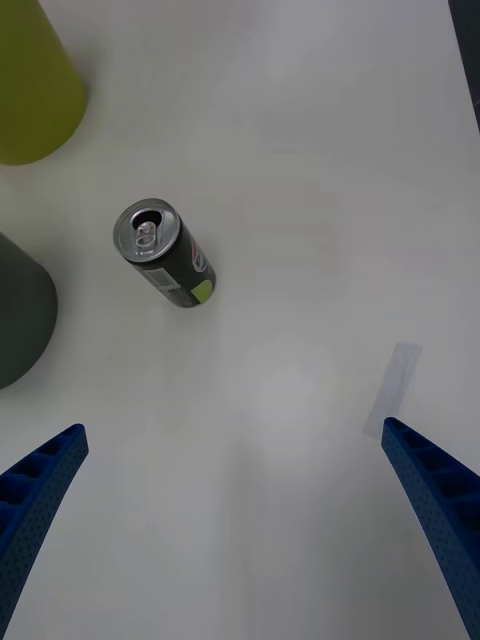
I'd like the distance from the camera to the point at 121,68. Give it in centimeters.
49.4 centimetres

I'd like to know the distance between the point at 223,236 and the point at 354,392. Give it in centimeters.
19.3 centimetres

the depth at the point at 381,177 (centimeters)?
37.3 centimetres

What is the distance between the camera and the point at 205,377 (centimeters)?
35.3 centimetres

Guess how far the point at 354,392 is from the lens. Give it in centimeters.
32.1 centimetres

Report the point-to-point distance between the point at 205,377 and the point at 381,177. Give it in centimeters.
25.1 centimetres

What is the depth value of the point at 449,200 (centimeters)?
35.2 centimetres

